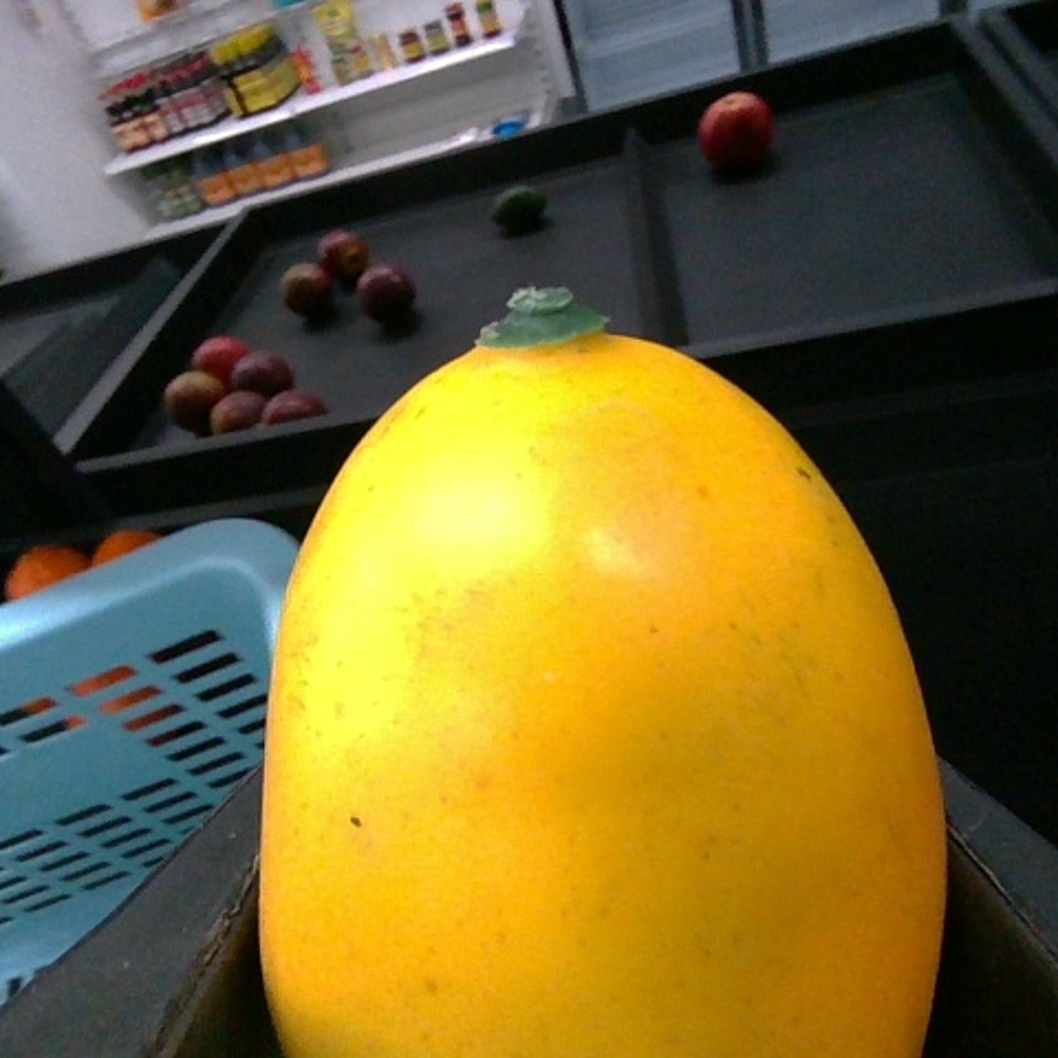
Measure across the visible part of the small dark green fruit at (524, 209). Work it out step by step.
Real size ≈ 8.4 cm
Opposite edges: (492, 218), (547, 204)
Apparent size = √((547 - 492)² + (218 - 204)²) = 57 px
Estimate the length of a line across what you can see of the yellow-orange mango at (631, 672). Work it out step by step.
Real size ≈ 5.3 cm
Opposite edges: (272, 672), (913, 672)
Apparent size = 913 - 272 = 641 px
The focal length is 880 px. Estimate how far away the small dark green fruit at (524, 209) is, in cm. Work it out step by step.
Distance = focal length · real size / apparent size = 880 · 8.4 / 57 = 129.7 cm
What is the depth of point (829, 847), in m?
0.063
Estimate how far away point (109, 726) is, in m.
0.306
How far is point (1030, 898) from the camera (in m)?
0.070
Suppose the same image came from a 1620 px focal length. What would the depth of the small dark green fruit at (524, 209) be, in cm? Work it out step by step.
Distance = focal length · real size / apparent size = 1620 · 8.4 / 57 = 238.7 cm
